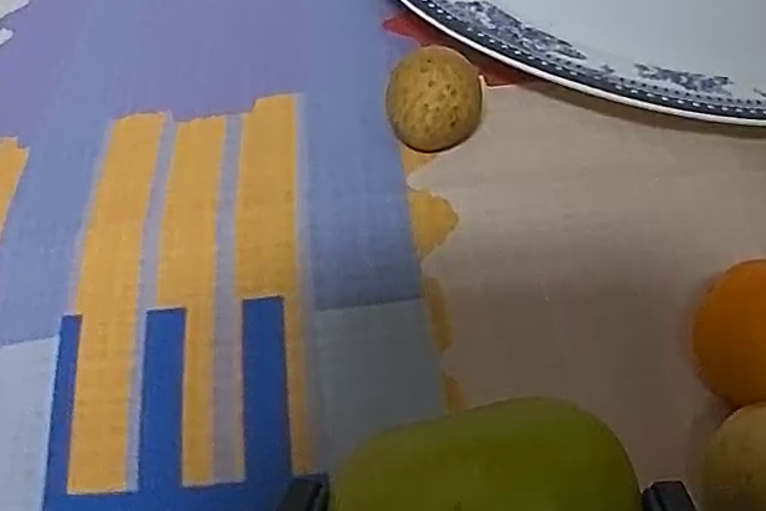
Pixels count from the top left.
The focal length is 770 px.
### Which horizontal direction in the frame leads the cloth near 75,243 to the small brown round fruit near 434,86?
right

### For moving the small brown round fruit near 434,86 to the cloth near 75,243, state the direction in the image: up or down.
down

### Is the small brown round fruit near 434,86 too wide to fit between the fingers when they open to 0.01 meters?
yes

